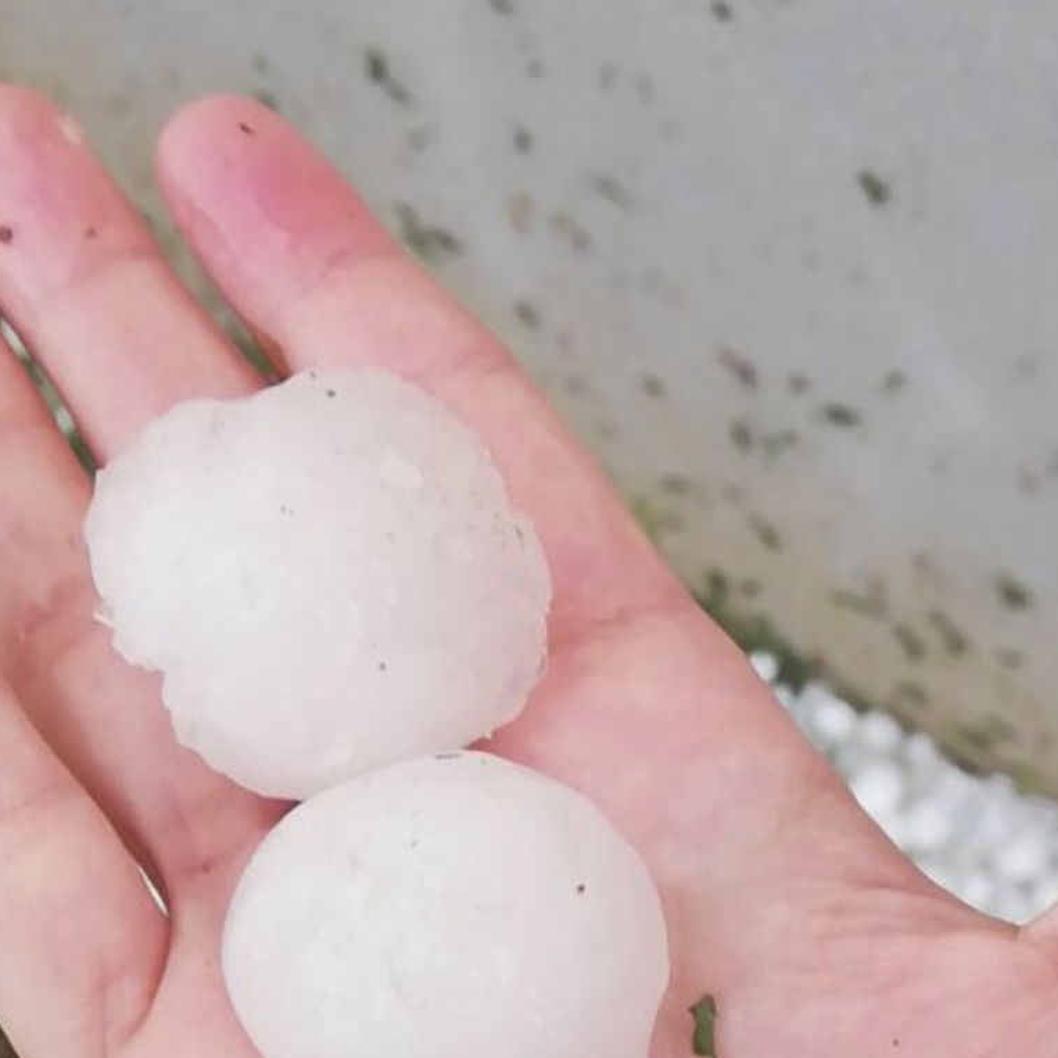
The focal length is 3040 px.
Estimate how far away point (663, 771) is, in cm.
31.1
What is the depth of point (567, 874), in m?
0.291
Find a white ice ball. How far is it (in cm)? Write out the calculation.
Position in the image: (321, 577)
Edges: (92, 504), (542, 651)
Span in pixels = √((542 − 92)² + (651 − 504)²) = 473 px
Actual span ≈ 4.8 cm
Depth = focal length × actual span ÷ span in pixels = 3040 × 4.8 ÷ 473 = 30.8 cm
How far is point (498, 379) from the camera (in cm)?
34.1
